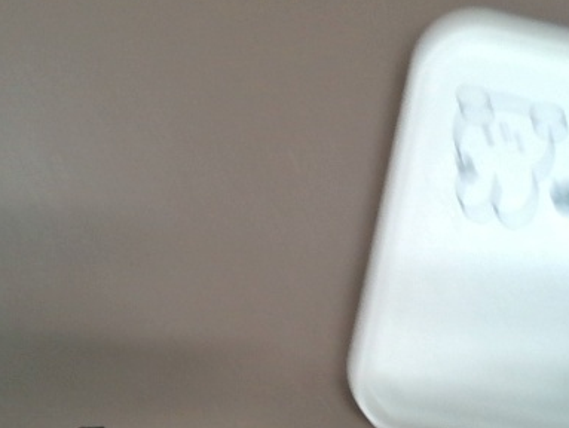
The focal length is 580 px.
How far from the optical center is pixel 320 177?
0.307 m

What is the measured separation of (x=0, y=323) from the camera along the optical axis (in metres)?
0.304

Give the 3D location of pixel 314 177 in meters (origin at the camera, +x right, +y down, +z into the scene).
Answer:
(0.016, -0.019, 0.307)

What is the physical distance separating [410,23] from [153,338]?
0.216 m

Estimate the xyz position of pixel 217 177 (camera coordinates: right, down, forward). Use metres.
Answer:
(-0.035, -0.019, 0.307)

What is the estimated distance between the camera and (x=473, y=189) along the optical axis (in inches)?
11.95

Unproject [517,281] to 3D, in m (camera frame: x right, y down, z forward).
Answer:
(0.125, 0.036, 0.301)

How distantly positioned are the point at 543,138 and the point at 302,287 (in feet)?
0.497

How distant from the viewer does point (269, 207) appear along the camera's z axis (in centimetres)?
30.6

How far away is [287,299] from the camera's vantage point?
304 millimetres

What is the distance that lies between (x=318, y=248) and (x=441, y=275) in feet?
0.220

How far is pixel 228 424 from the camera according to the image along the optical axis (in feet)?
0.991

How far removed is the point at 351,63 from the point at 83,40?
140 millimetres

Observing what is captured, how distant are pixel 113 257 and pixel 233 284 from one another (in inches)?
2.54

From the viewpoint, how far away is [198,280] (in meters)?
0.305

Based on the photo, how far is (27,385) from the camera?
303mm

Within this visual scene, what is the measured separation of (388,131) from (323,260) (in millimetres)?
77

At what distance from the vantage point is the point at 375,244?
30.4 cm
